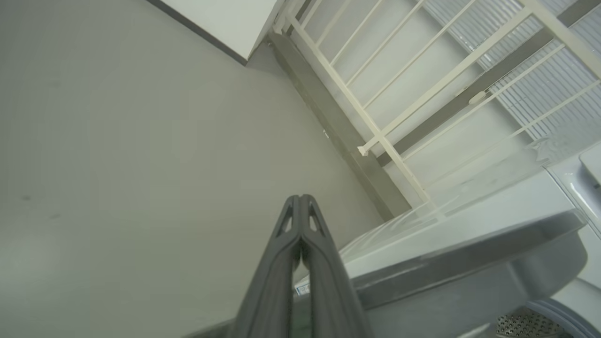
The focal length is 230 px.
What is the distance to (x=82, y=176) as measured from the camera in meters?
0.551

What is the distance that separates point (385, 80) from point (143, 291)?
124.3 cm

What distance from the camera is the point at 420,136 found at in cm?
110.9

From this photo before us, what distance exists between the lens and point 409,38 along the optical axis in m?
1.044

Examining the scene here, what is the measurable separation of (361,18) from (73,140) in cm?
128.5

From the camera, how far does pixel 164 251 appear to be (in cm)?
57.4

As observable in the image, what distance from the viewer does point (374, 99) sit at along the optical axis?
1.203 metres

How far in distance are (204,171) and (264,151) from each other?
0.284m

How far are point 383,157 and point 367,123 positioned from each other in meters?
0.209

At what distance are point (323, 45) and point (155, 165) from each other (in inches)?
43.27

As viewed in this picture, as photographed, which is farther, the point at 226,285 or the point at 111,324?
the point at 226,285

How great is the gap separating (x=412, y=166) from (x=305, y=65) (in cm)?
88.6

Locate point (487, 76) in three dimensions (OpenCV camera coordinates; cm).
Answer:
(76.7, -35.5, 91.1)

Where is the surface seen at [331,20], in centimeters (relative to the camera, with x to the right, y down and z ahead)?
(16.9, -78.0, 123.8)

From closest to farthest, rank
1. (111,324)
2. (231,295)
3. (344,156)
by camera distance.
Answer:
(111,324)
(231,295)
(344,156)

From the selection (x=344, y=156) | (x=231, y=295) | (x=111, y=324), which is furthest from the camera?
(x=344, y=156)

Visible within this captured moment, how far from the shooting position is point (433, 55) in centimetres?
100.8

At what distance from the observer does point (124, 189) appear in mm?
595

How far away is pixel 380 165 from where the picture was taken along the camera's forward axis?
130.1cm

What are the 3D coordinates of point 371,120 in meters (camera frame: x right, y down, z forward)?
(0.371, -0.219, 1.205)

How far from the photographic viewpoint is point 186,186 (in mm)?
699

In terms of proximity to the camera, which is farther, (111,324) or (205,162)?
(205,162)
